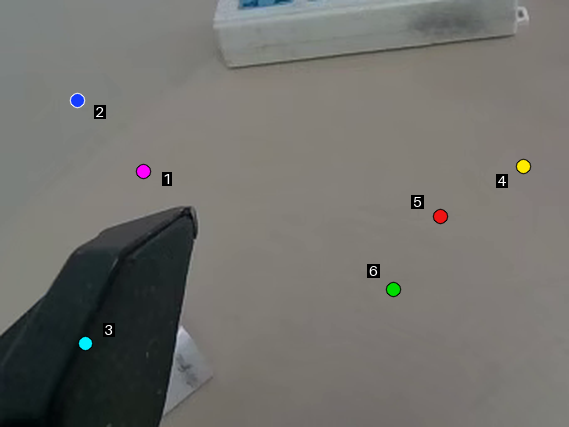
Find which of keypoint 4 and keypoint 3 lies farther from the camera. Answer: keypoint 4
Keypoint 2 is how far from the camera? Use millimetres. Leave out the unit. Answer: 411
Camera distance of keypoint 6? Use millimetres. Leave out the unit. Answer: 278
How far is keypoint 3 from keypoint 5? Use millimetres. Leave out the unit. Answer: 248
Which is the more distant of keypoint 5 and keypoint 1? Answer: keypoint 1
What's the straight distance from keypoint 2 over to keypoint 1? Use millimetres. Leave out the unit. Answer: 87
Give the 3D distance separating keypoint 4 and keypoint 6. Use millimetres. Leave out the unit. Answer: 90
